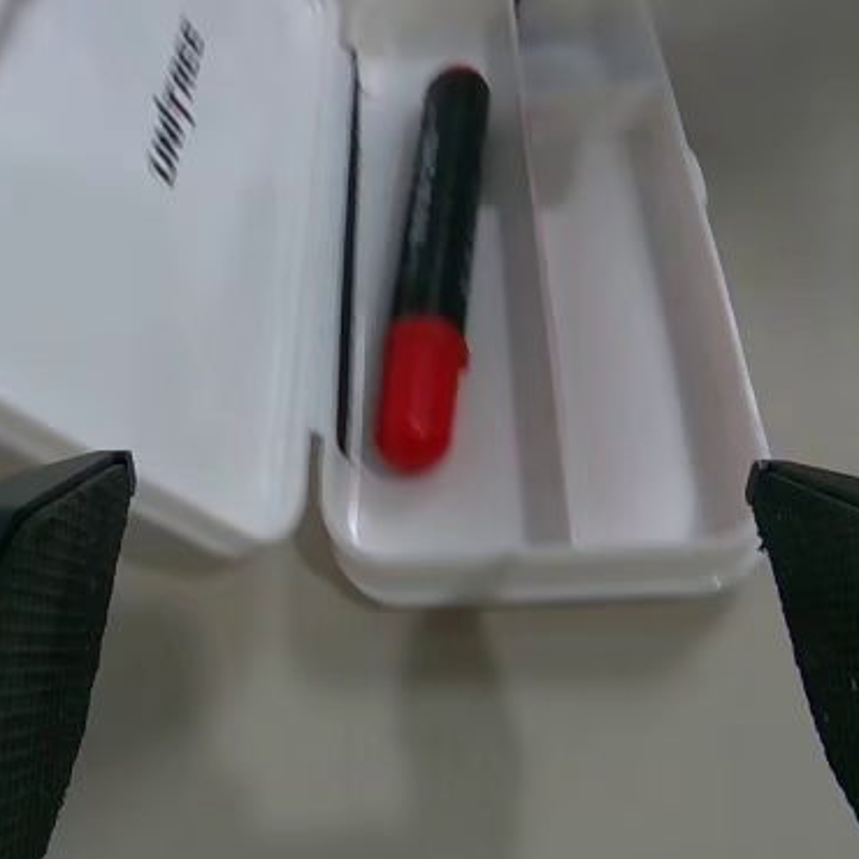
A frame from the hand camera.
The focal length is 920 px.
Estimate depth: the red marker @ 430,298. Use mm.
~197 millimetres

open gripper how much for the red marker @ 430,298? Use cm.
~1.6 centimetres

